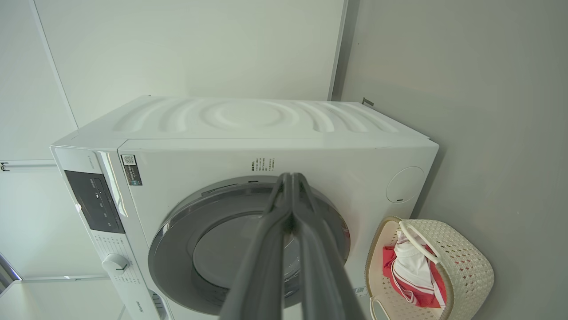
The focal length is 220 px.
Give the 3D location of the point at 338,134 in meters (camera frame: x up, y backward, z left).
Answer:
(0.094, -0.538, -0.137)

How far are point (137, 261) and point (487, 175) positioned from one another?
81.6 centimetres

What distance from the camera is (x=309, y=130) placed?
1.789 ft

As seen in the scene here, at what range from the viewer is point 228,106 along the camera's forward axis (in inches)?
27.70

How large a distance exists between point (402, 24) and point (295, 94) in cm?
46.9

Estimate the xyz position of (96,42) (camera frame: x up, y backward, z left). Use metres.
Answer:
(0.505, -0.825, 0.728)

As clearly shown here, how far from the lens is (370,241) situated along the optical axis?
594mm

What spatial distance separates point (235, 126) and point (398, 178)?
404mm

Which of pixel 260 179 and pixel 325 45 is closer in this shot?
pixel 260 179

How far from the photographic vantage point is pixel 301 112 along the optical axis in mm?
709

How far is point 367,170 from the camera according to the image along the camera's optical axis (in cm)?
48.6

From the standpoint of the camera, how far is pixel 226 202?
1.425 feet

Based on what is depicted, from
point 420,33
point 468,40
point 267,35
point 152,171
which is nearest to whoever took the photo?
point 152,171

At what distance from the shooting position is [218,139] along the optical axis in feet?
1.505

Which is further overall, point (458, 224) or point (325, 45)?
point (325, 45)

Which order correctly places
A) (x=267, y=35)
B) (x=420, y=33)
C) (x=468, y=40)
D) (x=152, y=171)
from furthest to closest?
1. (x=267, y=35)
2. (x=420, y=33)
3. (x=468, y=40)
4. (x=152, y=171)

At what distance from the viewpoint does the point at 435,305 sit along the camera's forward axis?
1.478ft

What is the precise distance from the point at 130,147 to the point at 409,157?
57.1cm

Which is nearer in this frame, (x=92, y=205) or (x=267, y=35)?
(x=92, y=205)

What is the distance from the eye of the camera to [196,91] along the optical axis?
95.7cm

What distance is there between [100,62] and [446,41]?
1217mm

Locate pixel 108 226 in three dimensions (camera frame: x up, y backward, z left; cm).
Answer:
(-11.8, -46.6, 38.2)

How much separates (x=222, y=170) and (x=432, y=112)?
0.596 metres
